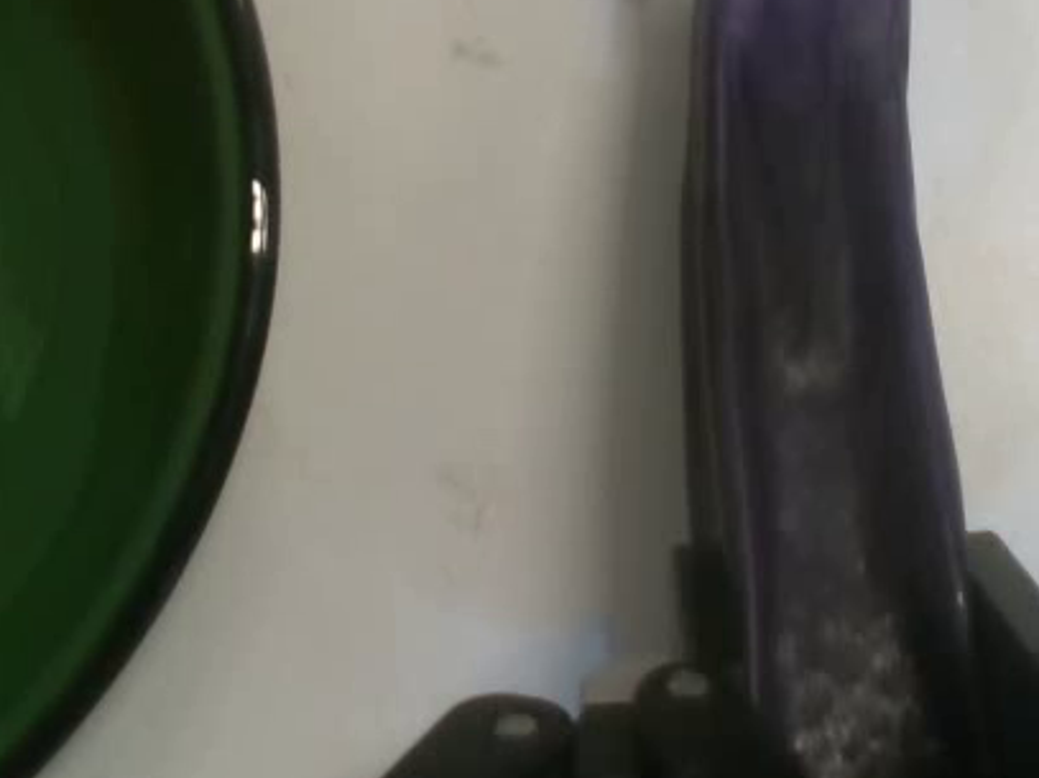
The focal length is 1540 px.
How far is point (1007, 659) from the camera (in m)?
0.15
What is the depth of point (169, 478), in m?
0.20
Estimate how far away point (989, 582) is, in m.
0.17
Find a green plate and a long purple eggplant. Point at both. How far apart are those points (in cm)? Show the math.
Green plate: at (11, 126), depth: about 24.1 cm
Long purple eggplant: at (823, 457), depth: about 18.0 cm
Offset in the image plane: about 12.5 cm
Depth offset = 24.1 - 18.0 = 6.1 cm
Total distance = sqrt(offset in the image plane^2 + depth offset^2) = sqrt(12.5^2 + 6.1^2) = 13.9 cm
